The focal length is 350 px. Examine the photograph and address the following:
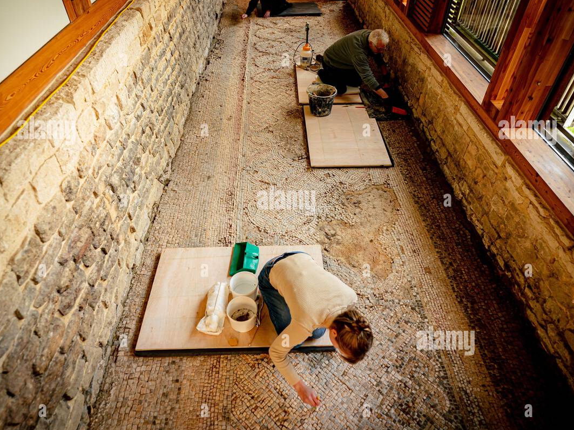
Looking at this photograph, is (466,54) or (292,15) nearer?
(466,54)

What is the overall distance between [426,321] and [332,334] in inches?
46.5

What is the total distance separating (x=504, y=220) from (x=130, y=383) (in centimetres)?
303

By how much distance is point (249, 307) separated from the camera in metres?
2.55

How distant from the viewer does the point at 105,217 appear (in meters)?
2.53

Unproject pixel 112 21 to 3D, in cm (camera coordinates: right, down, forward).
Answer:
(-143, -158, 294)

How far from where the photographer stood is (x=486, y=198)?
3.07m

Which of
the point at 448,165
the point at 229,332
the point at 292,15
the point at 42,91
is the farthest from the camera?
the point at 292,15

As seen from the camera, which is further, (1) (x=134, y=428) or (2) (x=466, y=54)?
(2) (x=466, y=54)

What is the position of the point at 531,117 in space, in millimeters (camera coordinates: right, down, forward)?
(1868, -739, 2728)

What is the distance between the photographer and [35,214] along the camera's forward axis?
1784 mm

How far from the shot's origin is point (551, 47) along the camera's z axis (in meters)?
2.46

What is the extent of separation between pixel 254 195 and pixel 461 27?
3100 mm

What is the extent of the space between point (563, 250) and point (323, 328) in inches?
64.4

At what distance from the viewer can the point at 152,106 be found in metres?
3.53

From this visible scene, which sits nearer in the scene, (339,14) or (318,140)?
(318,140)

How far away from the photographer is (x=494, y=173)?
294 centimetres

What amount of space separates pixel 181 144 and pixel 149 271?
190cm

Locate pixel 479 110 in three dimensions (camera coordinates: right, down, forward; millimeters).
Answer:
(1677, -911, 3118)

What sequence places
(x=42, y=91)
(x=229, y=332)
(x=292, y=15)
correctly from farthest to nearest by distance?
(x=292, y=15), (x=229, y=332), (x=42, y=91)

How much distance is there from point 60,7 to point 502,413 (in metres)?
3.95

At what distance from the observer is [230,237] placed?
127 inches

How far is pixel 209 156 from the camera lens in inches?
163
